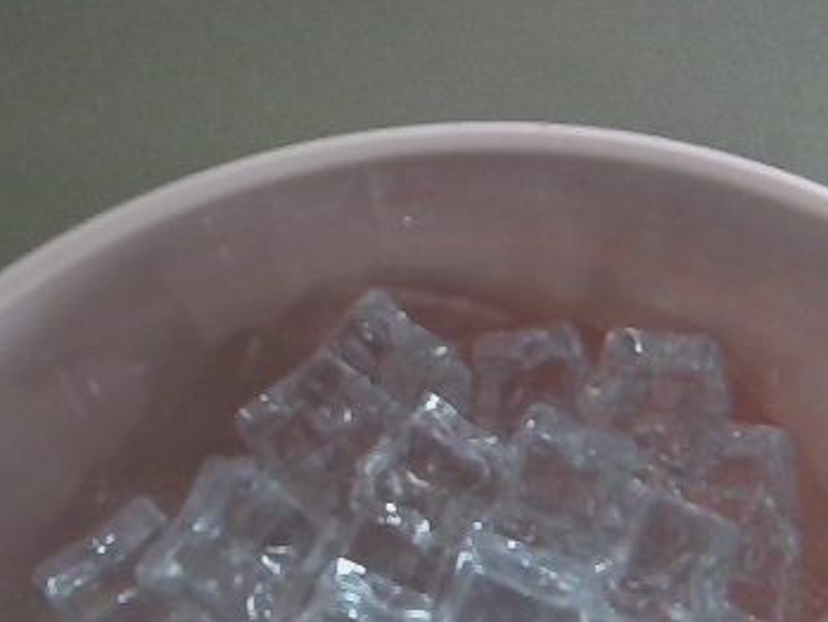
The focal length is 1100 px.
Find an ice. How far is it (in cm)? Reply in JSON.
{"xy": [523, 366], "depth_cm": 18.4}
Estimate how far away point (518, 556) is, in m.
0.178
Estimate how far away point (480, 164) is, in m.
0.130
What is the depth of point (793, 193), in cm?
12.8
